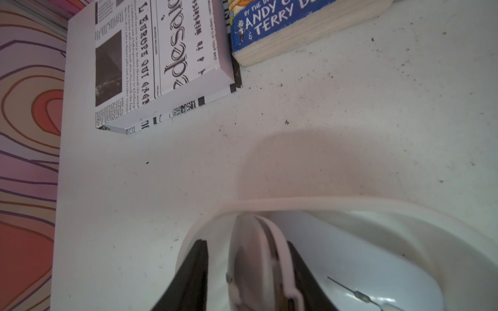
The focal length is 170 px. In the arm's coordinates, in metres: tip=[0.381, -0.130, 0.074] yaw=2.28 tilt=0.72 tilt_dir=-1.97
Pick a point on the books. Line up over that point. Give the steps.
Books: pixel (269, 24)
Going straight down, the gripper lands at: (276, 225)
Gap right in the picture: about 0.006 m (measured parallel to the ground, though from here the point appears left of the landing spot)
Gap up in the picture: about 0.158 m
Picture right, in the arm's axes = (cos(yaw), sin(yaw)) = (cos(2.28), sin(2.28)) = (-0.651, 0.759)
Picture up, in the arm's axes = (-sin(yaw), cos(yaw)) = (-0.759, -0.651)
Move = gap right * picture right + gap up * picture up = 0.006 * (-0.651, 0.759) + 0.158 * (-0.759, -0.651) = (-0.124, -0.098) m
New position = tip + move = (0.381, -0.130) + (-0.124, -0.098) = (0.257, -0.228) m
Distance to move = sqrt((-0.124)^2 + (-0.098)^2) = 0.158 m
Lined up to begin with (within 0.02 m)? 0.158 >= 0.02, so no
